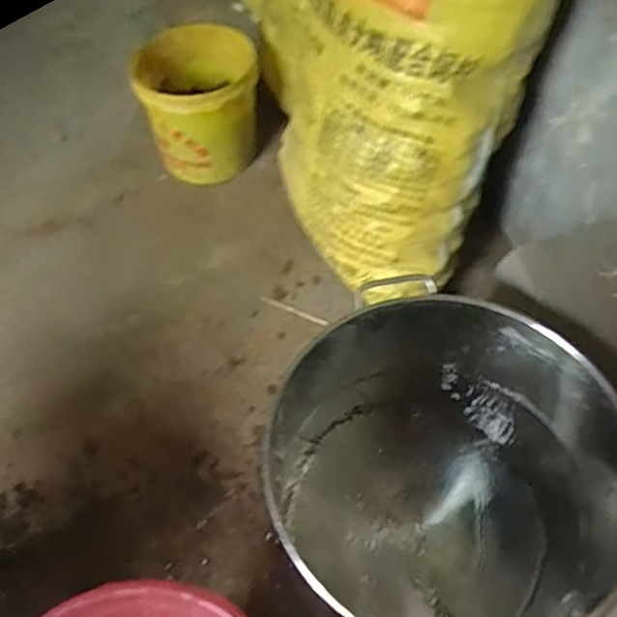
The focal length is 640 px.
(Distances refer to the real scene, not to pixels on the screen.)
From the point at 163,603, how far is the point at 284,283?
2.499ft

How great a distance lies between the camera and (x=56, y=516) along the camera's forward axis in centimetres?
106.8

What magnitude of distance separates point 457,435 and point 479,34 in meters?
0.574

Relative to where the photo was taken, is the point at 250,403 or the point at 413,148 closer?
the point at 413,148

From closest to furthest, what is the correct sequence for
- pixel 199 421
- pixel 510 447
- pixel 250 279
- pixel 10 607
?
pixel 510 447 → pixel 10 607 → pixel 199 421 → pixel 250 279

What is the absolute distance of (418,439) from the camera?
91.1 centimetres

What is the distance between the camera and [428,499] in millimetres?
902

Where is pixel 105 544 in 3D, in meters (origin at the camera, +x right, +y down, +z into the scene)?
(-0.333, 0.389, 1.052)

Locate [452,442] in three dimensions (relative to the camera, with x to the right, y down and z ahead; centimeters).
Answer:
(20.2, 18.9, 90.0)

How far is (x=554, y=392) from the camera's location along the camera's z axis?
2.444 feet

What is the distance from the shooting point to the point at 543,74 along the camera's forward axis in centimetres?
113.6

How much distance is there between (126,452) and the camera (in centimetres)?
113.8

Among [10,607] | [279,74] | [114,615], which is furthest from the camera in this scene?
[279,74]

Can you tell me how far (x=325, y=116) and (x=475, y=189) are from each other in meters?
0.296

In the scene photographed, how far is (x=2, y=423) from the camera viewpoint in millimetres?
1226

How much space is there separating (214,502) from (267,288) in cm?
44.8

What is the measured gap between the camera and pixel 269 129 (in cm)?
165.0

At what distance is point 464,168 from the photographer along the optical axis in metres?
1.083

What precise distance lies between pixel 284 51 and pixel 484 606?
47.72 inches

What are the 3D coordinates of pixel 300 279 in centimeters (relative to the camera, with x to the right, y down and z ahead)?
(-1.8, -6.3, 136.5)

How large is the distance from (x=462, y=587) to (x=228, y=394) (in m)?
0.551

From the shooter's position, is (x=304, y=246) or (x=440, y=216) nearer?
(x=440, y=216)

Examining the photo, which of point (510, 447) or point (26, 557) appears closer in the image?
point (510, 447)
